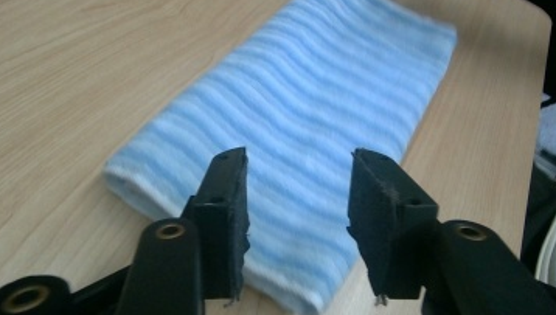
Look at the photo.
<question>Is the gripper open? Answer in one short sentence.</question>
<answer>Yes, the gripper's fingers are apart.</answer>
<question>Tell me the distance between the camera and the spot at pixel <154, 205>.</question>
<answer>Approx. 6.9in</answer>
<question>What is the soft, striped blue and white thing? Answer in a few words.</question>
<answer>A folded towel</answer>
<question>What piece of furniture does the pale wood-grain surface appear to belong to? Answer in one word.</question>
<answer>Table</answer>
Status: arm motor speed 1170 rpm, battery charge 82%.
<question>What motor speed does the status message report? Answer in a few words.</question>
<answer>1170 rpm</answer>
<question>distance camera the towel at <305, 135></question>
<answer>Approx. 9.3in</answer>
